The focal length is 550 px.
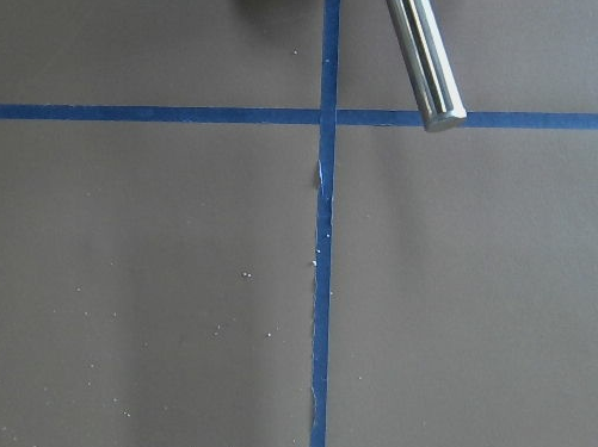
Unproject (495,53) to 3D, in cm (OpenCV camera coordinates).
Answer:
(12.4, -10.8, 34.8)

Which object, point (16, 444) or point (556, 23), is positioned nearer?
point (556, 23)

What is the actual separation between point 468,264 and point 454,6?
0.16 meters

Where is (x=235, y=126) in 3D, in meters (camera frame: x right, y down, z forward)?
(-0.041, -0.063, 0.359)

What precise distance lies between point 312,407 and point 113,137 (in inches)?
8.67

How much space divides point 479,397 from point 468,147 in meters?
0.16

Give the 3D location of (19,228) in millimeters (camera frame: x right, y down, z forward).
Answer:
(-188, 3, 369)

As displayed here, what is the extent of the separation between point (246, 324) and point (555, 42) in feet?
0.88

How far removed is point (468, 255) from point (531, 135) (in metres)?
0.09

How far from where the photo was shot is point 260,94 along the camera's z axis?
0.36m

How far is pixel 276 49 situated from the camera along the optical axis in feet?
1.17

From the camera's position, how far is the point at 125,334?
0.37m

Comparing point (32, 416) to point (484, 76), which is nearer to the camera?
point (484, 76)

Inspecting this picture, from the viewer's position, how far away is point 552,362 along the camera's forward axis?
35.2cm

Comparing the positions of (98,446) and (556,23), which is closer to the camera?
(556,23)

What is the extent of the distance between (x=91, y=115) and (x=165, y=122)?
50 millimetres

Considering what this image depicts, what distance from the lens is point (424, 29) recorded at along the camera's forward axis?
0.800ft

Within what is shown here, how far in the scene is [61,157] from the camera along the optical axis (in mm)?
366

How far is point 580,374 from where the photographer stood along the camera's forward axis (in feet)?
1.15

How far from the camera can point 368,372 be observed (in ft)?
1.18

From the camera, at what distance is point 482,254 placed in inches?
13.89
